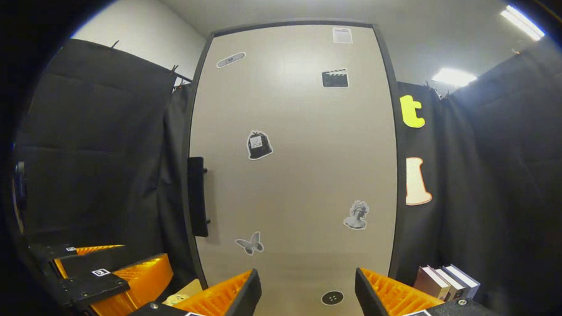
What's the as-the-crow-flies distance from the dark handle at <196, 196> to pixel <264, 137>?
About 15.8 cm
Find the real distance, not the image one, between pixel <151, 118> and pixel <265, 48>.
About 109.5 cm
which one is more distant the dark handle at <196, 196> or pixel <265, 48>
Pixel <265, 48>
What's the camera depth reading for pixel <262, 242>?
About 30.9 cm
what depth is pixel <404, 196> at
About 26.6 cm
So how far away from us is pixel <264, 137> in this picture?
About 32.6 cm
Is pixel <151, 118> out past 50 cm from the camera? Reply YES or NO.
YES
